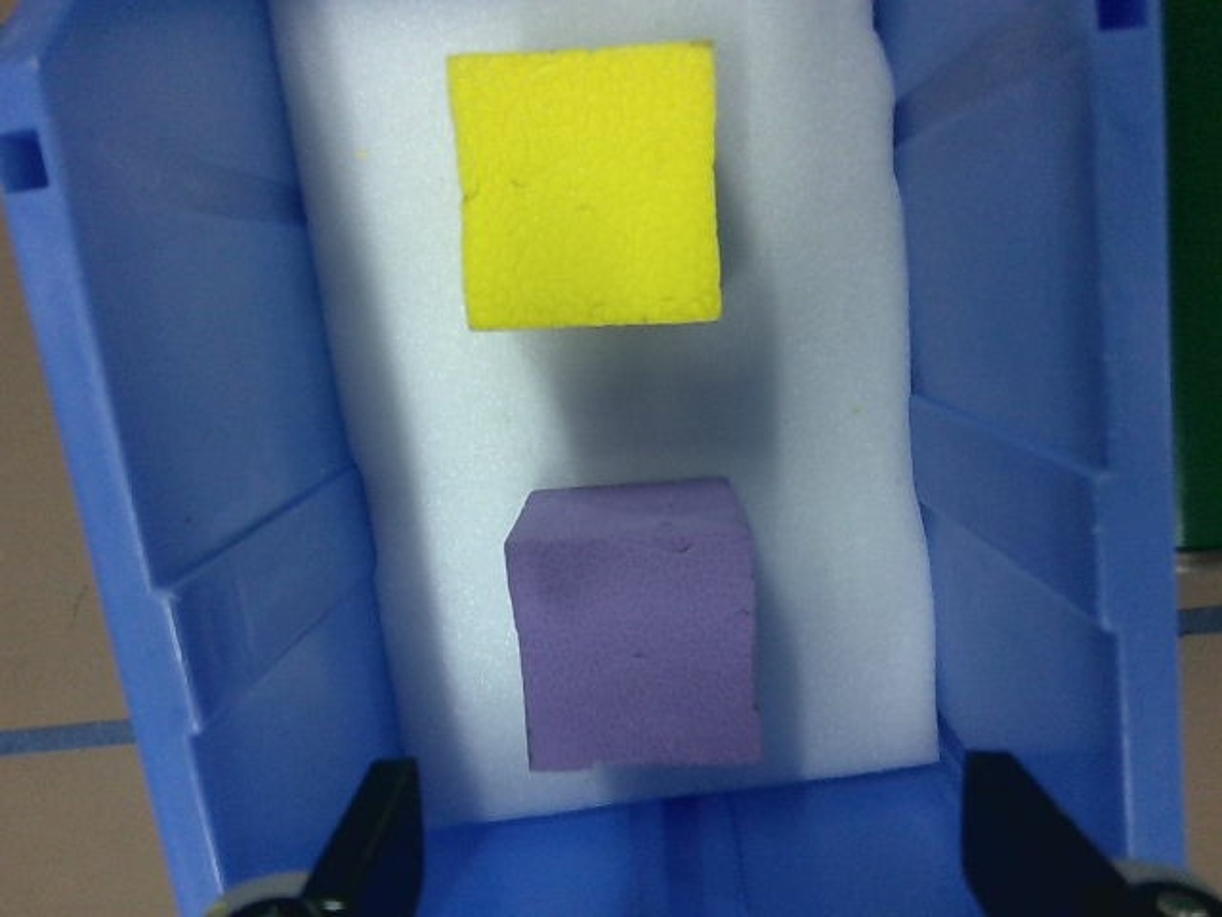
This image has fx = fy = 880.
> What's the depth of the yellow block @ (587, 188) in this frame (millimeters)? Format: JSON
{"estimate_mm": 196}
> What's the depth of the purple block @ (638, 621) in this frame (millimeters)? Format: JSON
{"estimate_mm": 215}
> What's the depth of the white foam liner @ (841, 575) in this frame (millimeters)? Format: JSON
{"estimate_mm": 275}
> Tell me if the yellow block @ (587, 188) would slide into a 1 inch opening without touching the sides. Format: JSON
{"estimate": false}
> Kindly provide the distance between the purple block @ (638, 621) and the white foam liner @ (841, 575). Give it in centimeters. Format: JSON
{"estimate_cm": 8.8}
